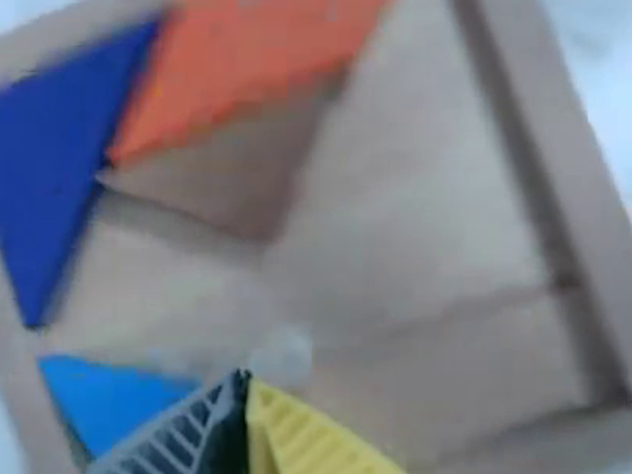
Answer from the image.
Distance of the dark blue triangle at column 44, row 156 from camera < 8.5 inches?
yes
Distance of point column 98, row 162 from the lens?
About 5 inches from the camera.
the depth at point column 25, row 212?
Around 5 inches.
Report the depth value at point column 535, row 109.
Somewhere near 5 inches.
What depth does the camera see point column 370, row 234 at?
5 inches or so.
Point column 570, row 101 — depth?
5 inches or so.
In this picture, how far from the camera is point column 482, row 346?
Looks like 5 inches.
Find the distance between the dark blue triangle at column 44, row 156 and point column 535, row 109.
It's about 4 inches.
